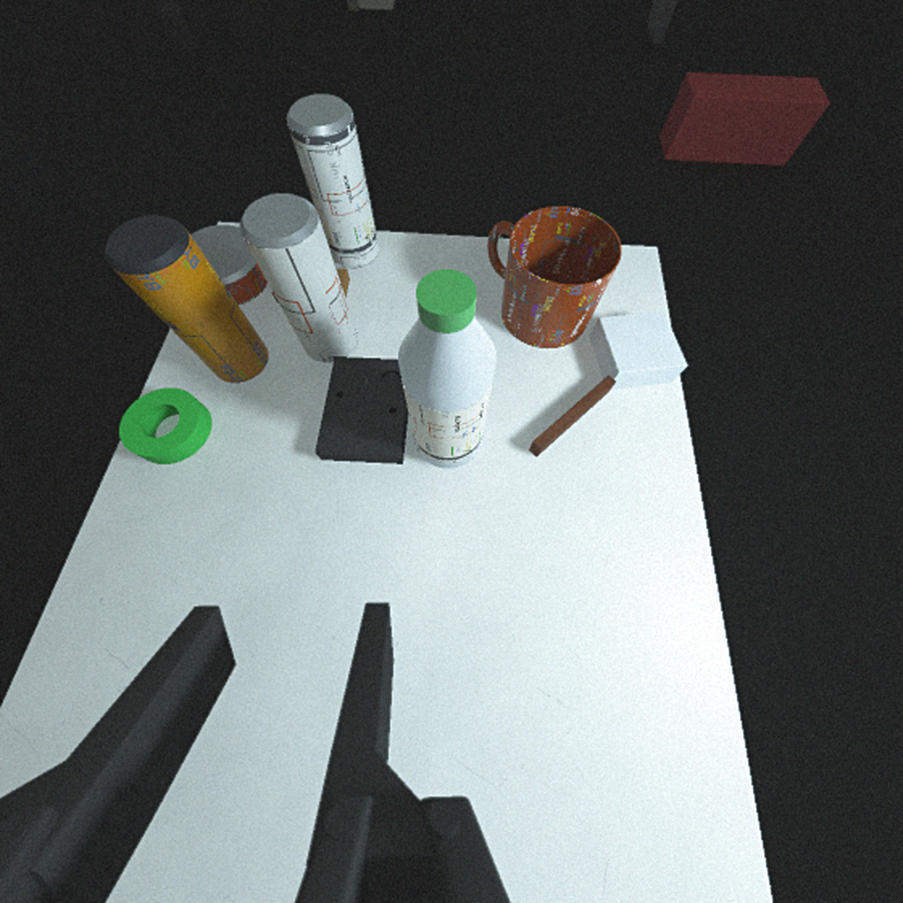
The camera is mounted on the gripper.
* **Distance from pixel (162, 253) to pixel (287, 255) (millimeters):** 76
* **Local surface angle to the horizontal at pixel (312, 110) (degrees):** 0
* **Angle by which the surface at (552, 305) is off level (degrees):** 89
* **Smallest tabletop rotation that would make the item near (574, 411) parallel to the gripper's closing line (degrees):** 41
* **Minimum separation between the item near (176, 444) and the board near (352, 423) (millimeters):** 103
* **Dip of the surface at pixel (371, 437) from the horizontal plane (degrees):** 0
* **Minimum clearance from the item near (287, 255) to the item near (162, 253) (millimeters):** 34
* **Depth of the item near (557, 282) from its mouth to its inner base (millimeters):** 79
